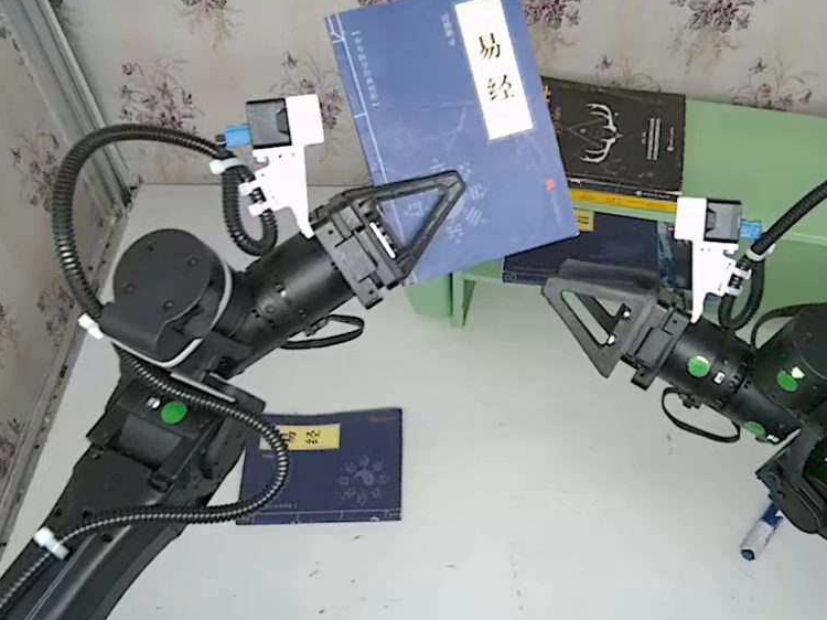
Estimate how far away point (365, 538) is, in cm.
89.1
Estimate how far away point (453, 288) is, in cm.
99.6
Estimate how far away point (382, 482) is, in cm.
91.9
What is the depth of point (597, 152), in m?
0.847
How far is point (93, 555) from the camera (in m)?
0.440
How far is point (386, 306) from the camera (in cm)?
109.7
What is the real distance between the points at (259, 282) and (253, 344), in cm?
4.0
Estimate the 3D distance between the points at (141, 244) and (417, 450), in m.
0.567
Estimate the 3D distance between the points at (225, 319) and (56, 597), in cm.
16.8
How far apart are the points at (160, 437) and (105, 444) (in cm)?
3.2
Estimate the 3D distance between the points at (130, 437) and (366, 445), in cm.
48.6
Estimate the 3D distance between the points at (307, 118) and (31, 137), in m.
0.723
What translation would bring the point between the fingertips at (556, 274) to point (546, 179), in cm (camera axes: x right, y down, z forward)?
-1.3, -6.6, -6.1
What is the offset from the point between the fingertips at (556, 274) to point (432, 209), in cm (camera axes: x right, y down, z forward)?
-9.1, -4.5, -7.2
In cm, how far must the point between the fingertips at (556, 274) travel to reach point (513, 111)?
13.7
